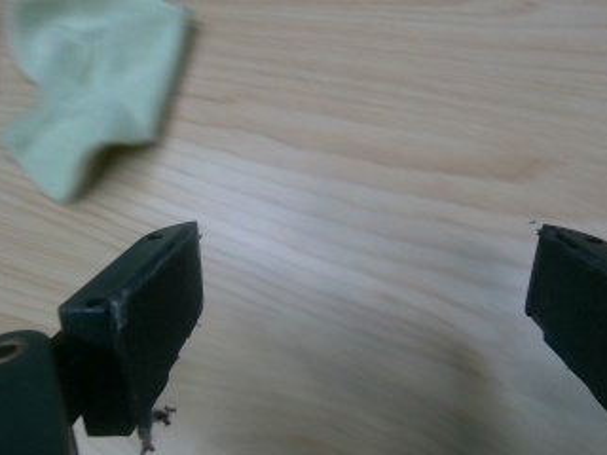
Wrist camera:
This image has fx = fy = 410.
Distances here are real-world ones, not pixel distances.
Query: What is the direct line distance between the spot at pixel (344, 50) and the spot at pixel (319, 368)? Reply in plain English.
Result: About 14.9 cm apart.
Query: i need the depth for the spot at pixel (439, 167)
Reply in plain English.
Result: 15.5 cm or so.
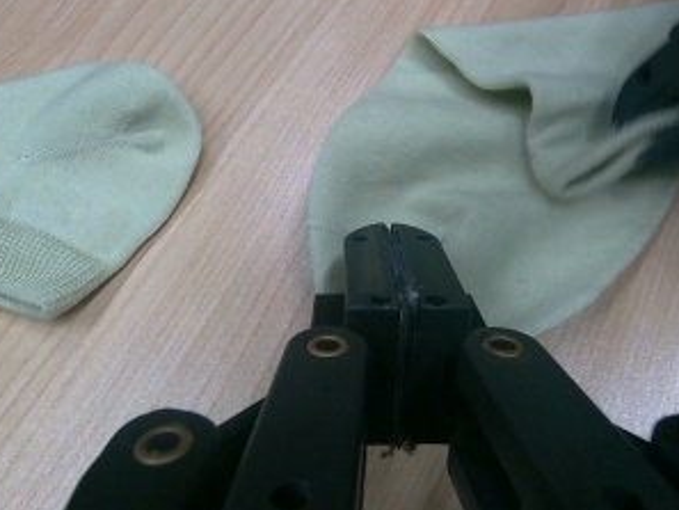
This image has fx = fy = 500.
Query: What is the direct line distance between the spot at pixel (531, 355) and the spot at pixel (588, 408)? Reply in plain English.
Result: About 1.1 cm apart.
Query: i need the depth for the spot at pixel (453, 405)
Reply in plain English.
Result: 7.6 cm or so.
